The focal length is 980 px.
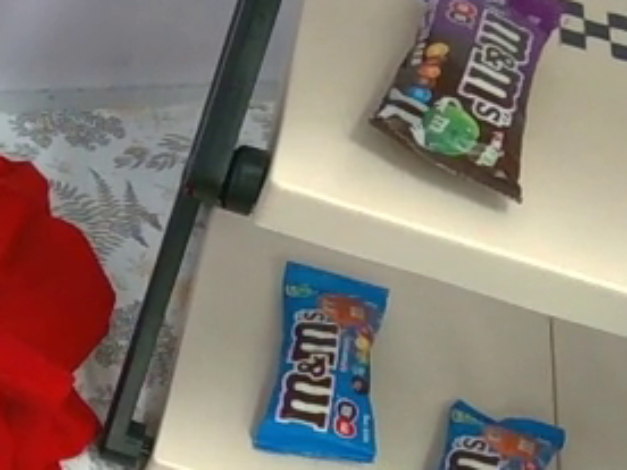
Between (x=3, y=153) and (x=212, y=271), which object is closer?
(x=212, y=271)

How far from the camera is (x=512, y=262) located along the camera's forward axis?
378 millimetres

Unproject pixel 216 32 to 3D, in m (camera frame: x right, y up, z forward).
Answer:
(-0.074, 0.147, 0.742)

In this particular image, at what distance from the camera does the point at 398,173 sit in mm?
390

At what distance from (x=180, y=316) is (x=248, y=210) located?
0.230 meters

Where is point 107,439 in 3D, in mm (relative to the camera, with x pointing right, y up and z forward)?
(-108, -108, 503)

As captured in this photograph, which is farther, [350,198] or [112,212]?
[112,212]

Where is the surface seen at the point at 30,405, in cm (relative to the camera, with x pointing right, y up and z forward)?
(-13.3, -8.0, 44.4)

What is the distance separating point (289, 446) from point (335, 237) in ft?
0.613

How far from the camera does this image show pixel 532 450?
1.830 ft

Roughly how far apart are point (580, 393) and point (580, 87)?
0.772 ft

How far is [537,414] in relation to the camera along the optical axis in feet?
2.009

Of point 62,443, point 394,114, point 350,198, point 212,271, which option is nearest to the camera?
point 350,198

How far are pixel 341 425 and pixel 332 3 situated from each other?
0.217 m

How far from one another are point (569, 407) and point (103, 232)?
1.010 ft

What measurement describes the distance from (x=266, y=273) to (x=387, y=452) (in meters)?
0.135

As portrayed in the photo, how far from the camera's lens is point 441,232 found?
375 millimetres

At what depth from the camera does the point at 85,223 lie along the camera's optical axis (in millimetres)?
633

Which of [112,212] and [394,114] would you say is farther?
[112,212]

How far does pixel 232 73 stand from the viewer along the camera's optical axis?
1.264 feet

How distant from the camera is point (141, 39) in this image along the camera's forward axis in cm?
72.0

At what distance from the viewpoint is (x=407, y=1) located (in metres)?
0.479

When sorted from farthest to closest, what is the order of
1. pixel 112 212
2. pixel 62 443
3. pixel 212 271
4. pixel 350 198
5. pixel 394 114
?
pixel 112 212 → pixel 212 271 → pixel 62 443 → pixel 394 114 → pixel 350 198
